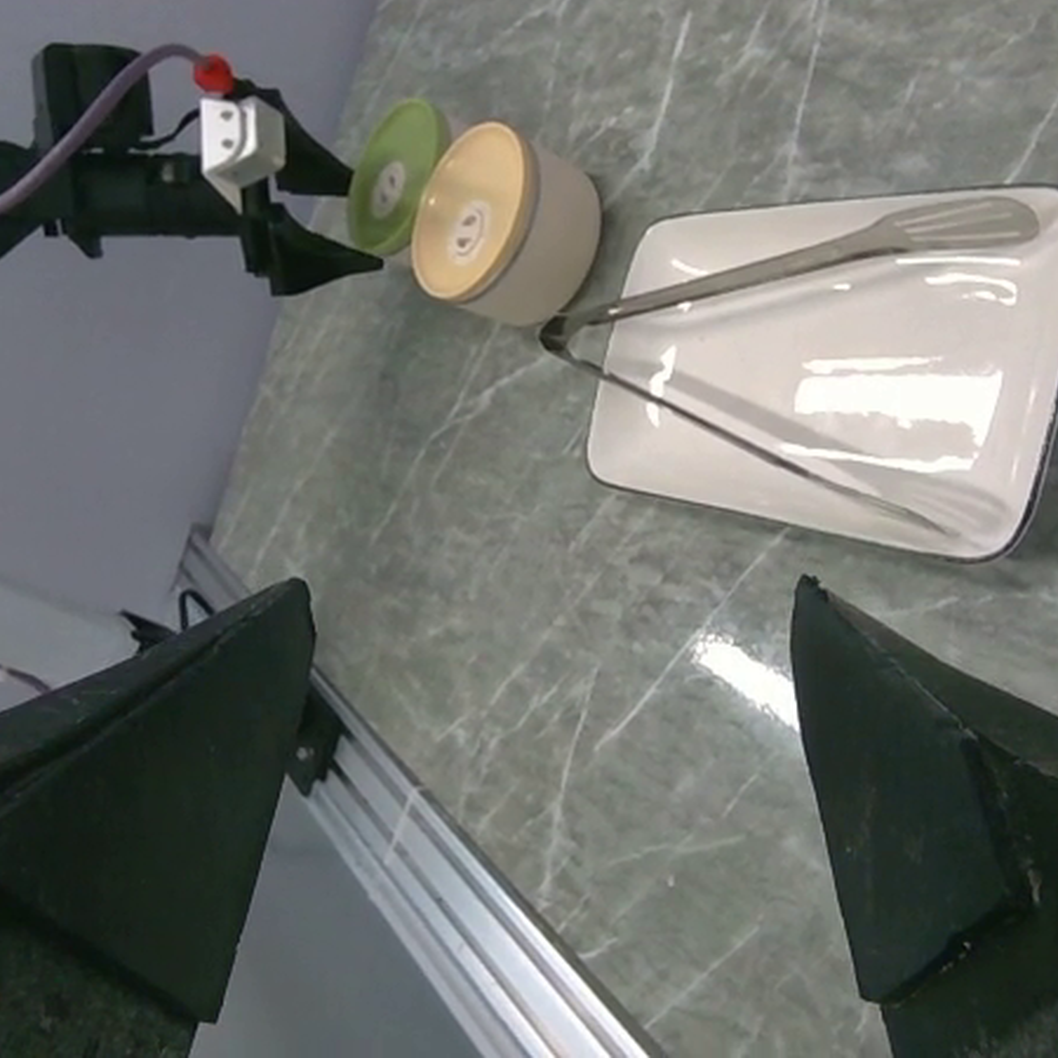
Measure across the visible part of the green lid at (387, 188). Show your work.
Actual size ≈ 11.3 cm
Edges: (363, 250), (423, 102)
Apparent size = √((423 - 363)² + (250 - 102)²) = 160 px
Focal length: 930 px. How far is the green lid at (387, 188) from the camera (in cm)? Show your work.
Distance from the camera = focal length × actual size / apparent size = 930 × 11.3 / 160 = 65.7 cm
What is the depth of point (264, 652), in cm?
12.7
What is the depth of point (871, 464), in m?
0.409
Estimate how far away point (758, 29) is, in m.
0.530
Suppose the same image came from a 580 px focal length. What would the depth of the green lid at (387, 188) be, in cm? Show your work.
Distance from the camera = focal length × actual size / apparent size = 580 × 11.3 / 160 = 41.0 cm
